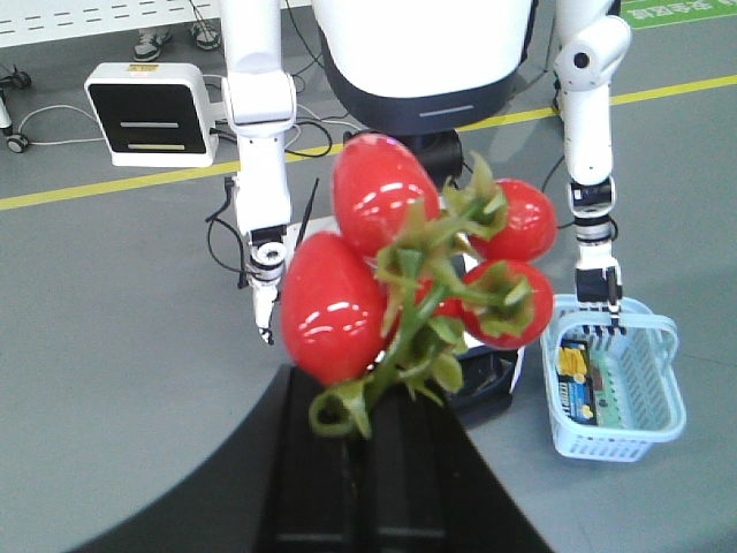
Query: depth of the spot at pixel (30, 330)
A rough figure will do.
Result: 1.56m
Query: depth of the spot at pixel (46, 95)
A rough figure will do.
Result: 2.42m
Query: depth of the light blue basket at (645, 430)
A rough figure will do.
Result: 1.09m
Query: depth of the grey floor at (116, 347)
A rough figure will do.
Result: 1.51m
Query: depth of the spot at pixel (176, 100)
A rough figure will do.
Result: 1.87m
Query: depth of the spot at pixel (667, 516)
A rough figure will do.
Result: 1.12m
